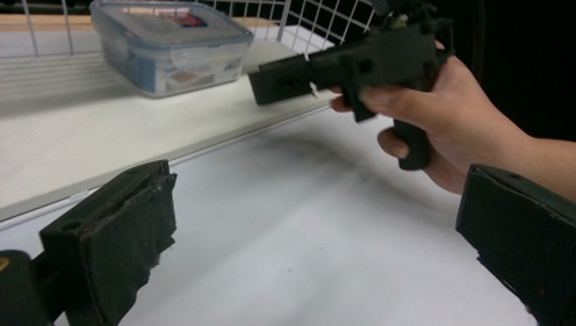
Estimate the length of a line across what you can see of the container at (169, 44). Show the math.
Physical size ≈ 12.7 cm
Edges: (102, 48), (247, 48)
Size in the image = 247 - 102 = 145 px
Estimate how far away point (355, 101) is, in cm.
21.7
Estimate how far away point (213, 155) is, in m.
0.243
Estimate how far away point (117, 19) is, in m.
0.232
